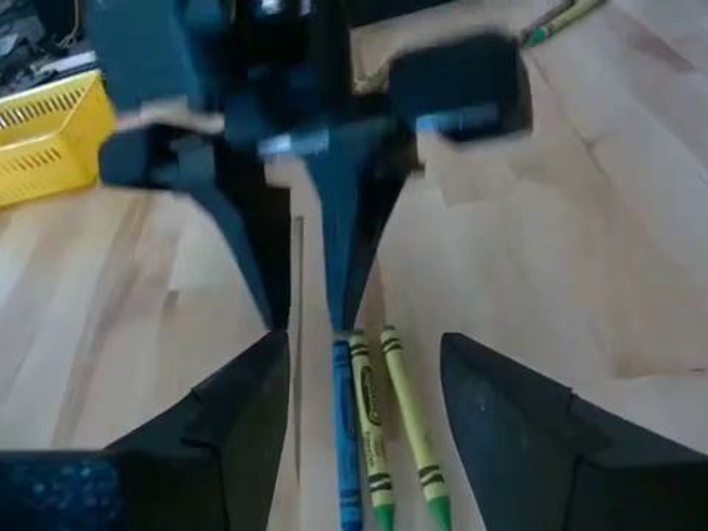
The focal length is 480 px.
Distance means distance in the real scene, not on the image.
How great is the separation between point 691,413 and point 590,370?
3.5cm

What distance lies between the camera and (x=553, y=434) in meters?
0.065

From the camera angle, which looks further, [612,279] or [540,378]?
[612,279]

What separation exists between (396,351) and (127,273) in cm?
19.3

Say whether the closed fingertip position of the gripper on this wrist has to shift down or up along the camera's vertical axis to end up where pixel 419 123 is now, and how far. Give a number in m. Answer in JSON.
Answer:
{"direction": "up", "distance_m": 0.063}

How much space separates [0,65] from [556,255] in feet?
13.922

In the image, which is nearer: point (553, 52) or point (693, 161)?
point (693, 161)

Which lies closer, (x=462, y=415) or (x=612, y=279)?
(x=462, y=415)

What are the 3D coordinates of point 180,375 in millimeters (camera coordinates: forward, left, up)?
(243, 91, -57)

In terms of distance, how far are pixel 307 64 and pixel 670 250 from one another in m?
0.188

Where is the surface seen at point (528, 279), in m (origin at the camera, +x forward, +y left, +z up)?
(0.238, -0.085, -0.007)

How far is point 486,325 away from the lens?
0.226 m

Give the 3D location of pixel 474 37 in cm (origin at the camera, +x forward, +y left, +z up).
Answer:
(14.4, -3.5, 6.8)

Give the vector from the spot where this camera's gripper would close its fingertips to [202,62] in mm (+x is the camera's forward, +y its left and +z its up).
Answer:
(23, 46, 77)

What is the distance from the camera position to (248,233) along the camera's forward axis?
0.664ft

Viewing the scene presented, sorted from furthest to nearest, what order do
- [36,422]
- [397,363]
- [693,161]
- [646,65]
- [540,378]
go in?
[646,65] → [693,161] → [36,422] → [397,363] → [540,378]

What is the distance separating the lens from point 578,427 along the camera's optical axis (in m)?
0.066

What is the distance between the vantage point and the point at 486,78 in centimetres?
13.9

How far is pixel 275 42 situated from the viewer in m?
0.154

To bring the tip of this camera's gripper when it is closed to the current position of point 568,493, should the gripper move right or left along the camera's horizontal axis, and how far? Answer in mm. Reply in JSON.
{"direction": "right", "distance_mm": 25}

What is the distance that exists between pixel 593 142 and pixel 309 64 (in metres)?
0.200

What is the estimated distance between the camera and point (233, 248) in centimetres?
20.5

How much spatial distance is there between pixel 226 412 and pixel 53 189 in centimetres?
41.6

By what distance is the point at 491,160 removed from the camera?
0.999ft

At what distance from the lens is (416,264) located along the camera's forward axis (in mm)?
260

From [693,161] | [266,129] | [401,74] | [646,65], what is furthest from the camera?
[646,65]

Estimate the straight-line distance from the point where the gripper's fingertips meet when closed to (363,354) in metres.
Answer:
0.114
